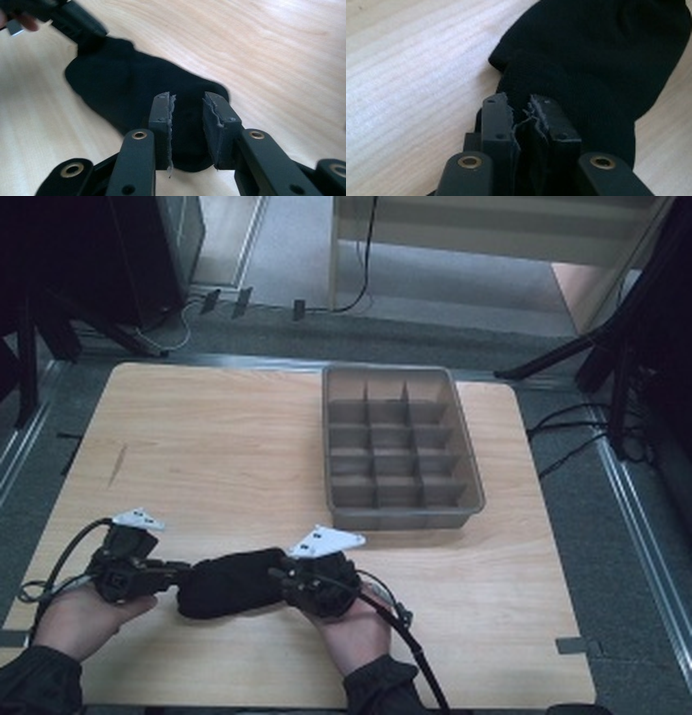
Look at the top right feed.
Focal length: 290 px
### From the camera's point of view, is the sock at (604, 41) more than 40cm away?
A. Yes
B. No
B. No

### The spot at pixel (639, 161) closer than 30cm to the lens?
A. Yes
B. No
A. Yes

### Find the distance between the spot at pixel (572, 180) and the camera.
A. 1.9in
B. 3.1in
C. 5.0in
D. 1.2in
B. 3.1in

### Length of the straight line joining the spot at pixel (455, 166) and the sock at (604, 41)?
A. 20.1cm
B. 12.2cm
B. 12.2cm

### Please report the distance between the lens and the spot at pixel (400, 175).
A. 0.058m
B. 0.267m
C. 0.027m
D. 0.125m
D. 0.125m

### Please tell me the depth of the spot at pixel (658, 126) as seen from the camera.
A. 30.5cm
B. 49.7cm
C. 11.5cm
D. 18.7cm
D. 18.7cm

